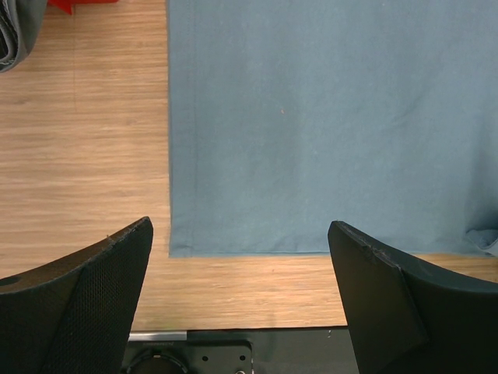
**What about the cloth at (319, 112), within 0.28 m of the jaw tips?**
Yes

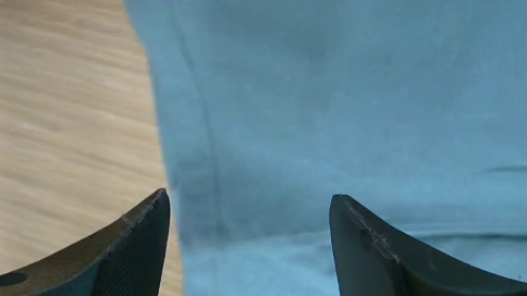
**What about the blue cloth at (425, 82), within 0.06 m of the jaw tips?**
No

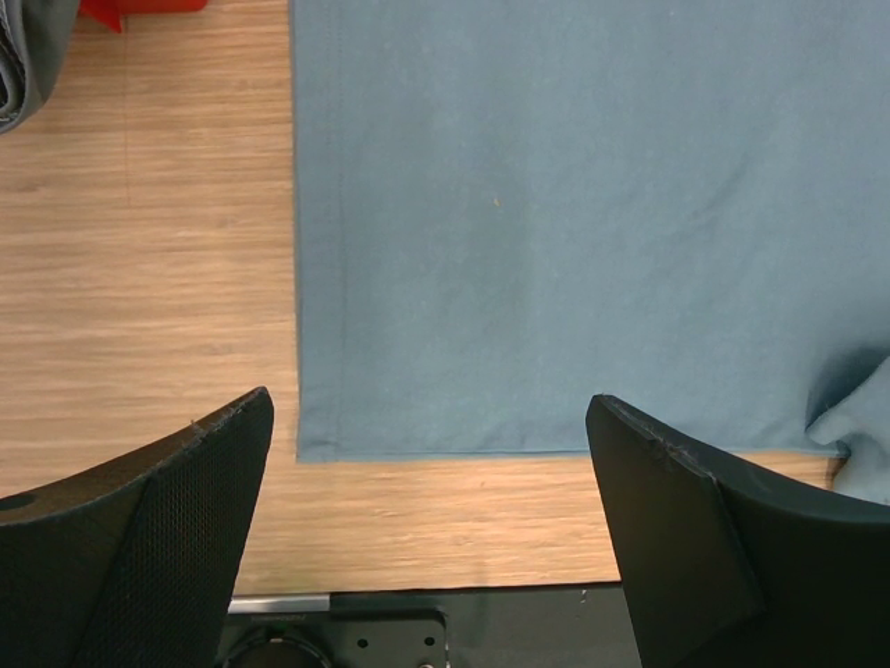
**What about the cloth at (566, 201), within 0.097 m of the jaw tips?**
No

